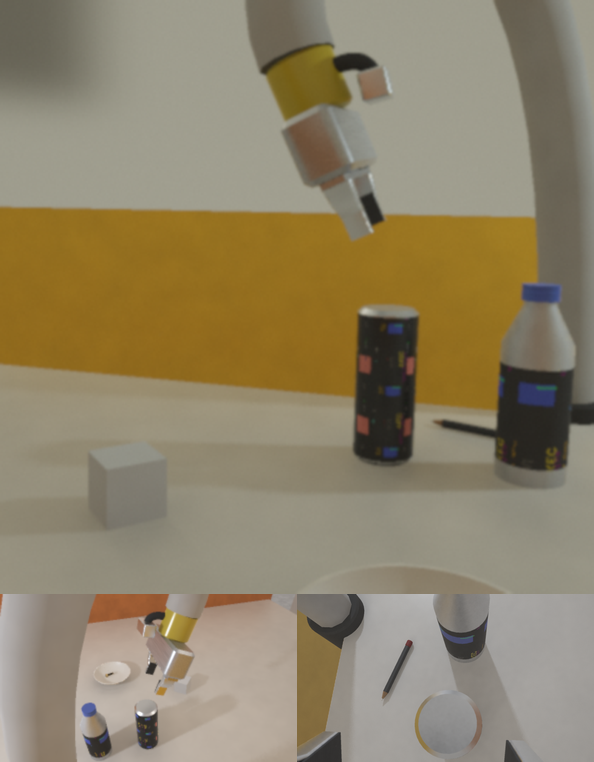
Q1. Which is nearer to the camera, would you say: the pencil located at (397, 668) or the bottle located at (463, 623)? Tell me briefly.
A1. It's the bottle.

Q2. the surface at (429, 734) further from lens than the surface at (587, 728)
(yes/no)
A2. no

Q3. Please tell me whether the surface at (344, 632) or the can located at (448, 724) is farther from the camera. Tell me briefly.
A3. The surface at (344, 632) is more distant.

